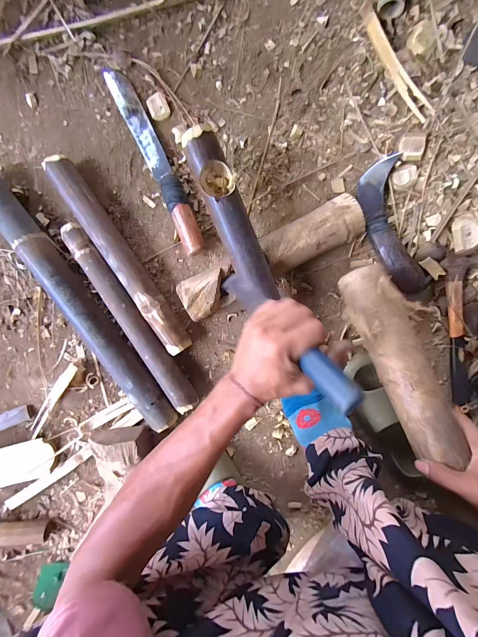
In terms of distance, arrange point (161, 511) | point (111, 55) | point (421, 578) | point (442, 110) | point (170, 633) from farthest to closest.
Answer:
1. point (111, 55)
2. point (442, 110)
3. point (170, 633)
4. point (161, 511)
5. point (421, 578)

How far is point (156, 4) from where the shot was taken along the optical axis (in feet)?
1.490

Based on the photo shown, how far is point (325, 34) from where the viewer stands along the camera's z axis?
44.4 centimetres

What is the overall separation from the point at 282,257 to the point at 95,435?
0.473 m

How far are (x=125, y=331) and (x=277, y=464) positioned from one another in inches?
14.92

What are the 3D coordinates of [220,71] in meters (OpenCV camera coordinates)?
(-0.031, -0.411, 0.456)

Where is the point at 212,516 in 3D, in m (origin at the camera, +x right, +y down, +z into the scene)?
(-0.041, 0.304, 0.420)

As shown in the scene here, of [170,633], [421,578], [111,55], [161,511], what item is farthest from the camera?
[111,55]

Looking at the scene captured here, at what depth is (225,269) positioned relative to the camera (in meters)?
0.456

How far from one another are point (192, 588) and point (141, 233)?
543mm

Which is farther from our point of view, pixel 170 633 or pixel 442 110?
pixel 442 110

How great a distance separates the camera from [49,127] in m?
0.496

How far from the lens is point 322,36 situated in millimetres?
445

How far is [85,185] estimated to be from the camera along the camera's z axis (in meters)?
0.462

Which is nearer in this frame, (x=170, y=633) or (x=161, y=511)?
(x=161, y=511)

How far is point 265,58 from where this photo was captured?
0.451 metres

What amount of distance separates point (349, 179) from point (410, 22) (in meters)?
0.239

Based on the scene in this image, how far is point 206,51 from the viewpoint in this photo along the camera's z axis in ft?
1.494

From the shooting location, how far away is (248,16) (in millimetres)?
451

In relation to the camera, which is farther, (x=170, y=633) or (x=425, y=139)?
(x=425, y=139)

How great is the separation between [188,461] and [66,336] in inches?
15.81

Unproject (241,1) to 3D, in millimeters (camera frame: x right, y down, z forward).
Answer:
(4, -520, 450)

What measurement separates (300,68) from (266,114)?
0.090 m
